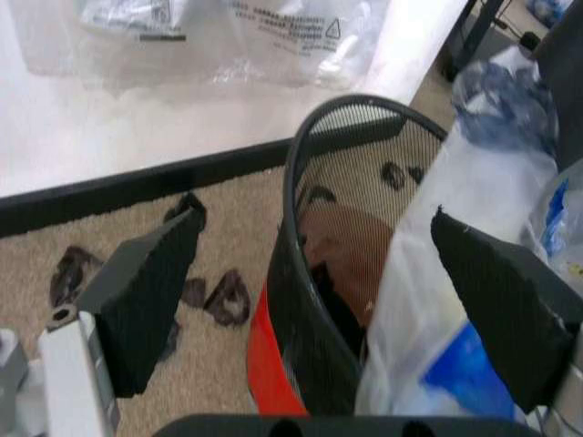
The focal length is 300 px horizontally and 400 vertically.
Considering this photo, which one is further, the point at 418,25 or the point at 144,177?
the point at 418,25

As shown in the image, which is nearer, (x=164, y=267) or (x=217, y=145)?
(x=164, y=267)

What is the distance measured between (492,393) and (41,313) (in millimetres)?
450

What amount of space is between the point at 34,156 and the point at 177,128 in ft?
0.516

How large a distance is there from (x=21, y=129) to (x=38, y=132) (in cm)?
1.4

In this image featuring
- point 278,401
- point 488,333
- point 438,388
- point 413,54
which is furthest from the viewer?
point 413,54

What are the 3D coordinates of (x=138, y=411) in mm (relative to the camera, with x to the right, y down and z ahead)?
(-177, 168, 342)

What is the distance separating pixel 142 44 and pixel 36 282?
0.280m

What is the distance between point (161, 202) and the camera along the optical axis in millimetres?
463

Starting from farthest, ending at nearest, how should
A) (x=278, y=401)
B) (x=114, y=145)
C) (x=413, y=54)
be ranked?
(x=413, y=54) > (x=114, y=145) > (x=278, y=401)

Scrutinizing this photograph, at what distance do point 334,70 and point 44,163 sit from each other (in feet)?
1.150

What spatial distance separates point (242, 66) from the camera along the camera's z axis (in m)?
0.314

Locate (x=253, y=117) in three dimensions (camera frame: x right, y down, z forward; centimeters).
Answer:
(-5.6, -11.8, 46.3)

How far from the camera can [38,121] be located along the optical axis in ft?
1.009

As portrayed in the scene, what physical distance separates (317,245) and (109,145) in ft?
0.940

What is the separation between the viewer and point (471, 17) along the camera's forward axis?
1066 mm

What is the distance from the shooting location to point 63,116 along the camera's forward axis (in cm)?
31.6

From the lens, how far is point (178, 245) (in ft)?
0.342

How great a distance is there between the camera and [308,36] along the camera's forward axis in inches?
12.67

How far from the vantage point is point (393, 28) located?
20.01 inches

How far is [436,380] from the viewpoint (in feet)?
0.491

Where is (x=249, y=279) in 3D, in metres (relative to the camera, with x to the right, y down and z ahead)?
(-0.063, 0.070, 0.458)
